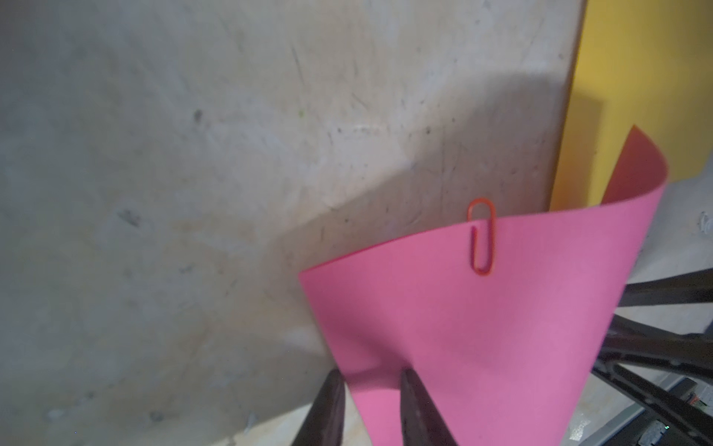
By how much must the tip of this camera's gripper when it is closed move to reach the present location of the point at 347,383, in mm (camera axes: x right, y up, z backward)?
(-7, 1, 5)

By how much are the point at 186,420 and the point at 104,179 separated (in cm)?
6.5

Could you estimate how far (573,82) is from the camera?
8.7 centimetres

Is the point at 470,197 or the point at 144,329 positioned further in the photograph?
the point at 470,197

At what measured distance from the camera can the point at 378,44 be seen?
0.199ft

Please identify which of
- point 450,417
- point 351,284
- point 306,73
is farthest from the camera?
point 450,417

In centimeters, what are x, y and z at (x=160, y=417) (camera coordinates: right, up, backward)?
(-5.8, -4.7, -7.0)

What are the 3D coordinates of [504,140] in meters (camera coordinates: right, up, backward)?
(0.047, 0.030, -0.085)

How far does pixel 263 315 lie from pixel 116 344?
0.03 m

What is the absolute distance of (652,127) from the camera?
11.3cm

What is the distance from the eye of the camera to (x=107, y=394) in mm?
62

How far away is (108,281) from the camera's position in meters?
0.06

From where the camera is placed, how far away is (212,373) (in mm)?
71

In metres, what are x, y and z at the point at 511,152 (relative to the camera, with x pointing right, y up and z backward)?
(0.051, 0.027, -0.087)

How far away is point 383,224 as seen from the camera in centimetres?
7.8

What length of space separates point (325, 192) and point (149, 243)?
1.64 inches

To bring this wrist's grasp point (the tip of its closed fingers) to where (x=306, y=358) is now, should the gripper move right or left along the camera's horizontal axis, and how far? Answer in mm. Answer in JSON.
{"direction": "left", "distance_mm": 20}

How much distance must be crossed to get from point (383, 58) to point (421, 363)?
9.7cm

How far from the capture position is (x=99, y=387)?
6.1 centimetres

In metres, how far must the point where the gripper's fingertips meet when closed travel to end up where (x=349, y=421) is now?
0.02

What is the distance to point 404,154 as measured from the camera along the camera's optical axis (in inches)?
2.86

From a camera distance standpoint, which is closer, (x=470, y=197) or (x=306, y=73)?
(x=306, y=73)

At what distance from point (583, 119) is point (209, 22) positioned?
0.12m

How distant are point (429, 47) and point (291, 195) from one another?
0.05 meters

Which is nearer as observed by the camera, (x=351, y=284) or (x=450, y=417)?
(x=351, y=284)

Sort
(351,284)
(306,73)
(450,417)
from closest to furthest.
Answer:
(306,73), (351,284), (450,417)

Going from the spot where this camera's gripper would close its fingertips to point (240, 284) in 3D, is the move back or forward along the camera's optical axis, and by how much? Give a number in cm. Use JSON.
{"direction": "back", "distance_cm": 2.9}
